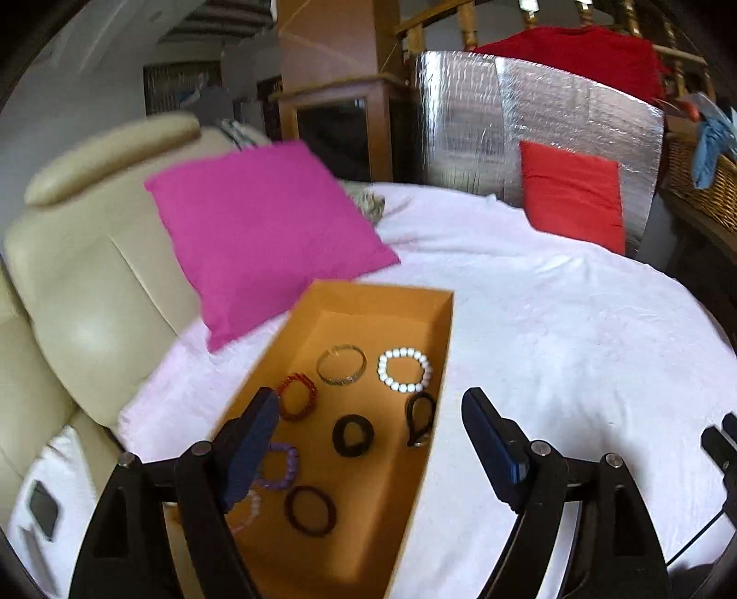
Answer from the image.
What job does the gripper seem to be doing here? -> Picking up or sorting bracelets
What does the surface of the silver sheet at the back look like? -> It is shiny and crinkled, like foil.
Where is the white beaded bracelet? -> It is inside the orange-brown box, next to a metallic bangle.
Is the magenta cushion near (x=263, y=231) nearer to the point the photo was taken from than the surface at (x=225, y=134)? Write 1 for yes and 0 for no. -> 1
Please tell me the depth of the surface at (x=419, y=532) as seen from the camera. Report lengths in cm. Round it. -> 20 cm.
